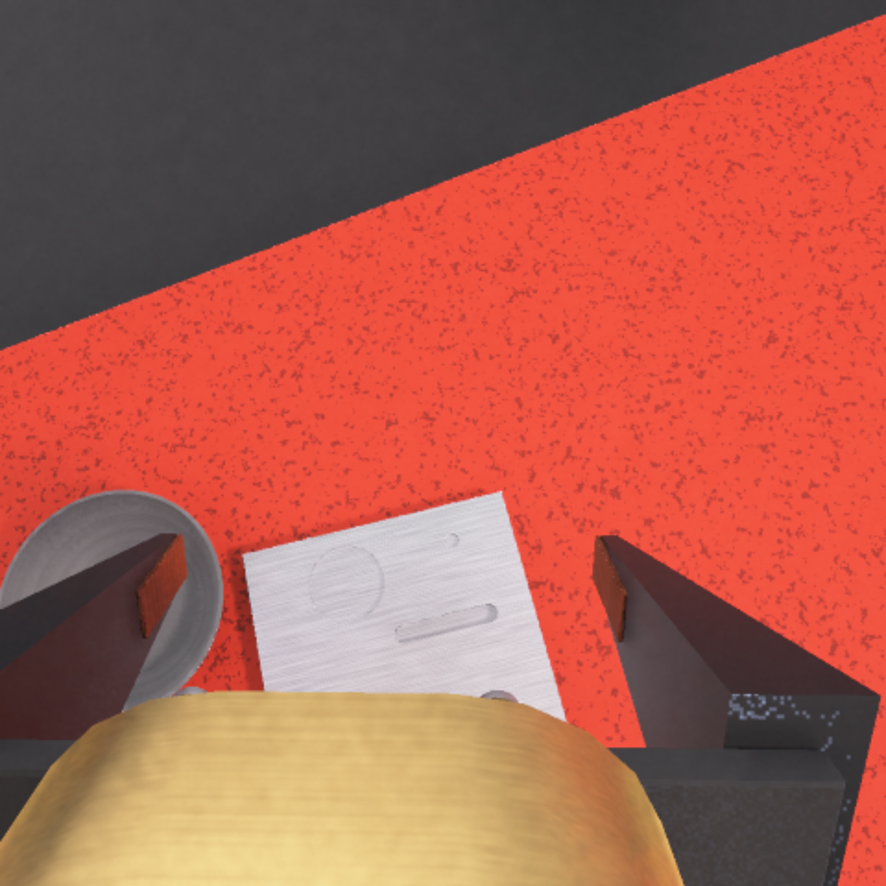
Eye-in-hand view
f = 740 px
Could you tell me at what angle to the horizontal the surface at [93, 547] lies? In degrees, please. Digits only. 45
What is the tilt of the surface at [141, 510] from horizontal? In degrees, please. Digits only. 57
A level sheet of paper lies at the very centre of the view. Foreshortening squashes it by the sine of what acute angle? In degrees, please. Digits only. 72
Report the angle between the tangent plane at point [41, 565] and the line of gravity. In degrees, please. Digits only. 34
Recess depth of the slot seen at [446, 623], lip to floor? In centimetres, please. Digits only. 0.6
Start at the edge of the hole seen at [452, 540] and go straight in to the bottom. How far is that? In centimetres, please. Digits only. 0.3
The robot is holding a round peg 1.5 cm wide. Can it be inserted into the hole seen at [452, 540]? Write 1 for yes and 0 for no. 0
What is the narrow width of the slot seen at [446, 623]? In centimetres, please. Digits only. 1.0
